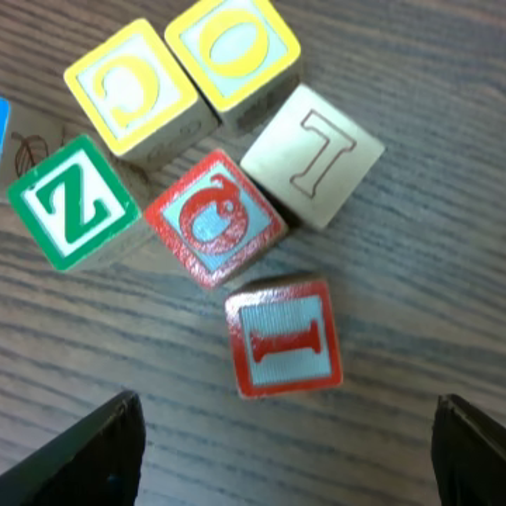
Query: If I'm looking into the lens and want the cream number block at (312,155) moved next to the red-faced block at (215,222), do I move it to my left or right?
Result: right
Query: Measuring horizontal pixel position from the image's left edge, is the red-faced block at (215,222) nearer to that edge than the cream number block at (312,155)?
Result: yes
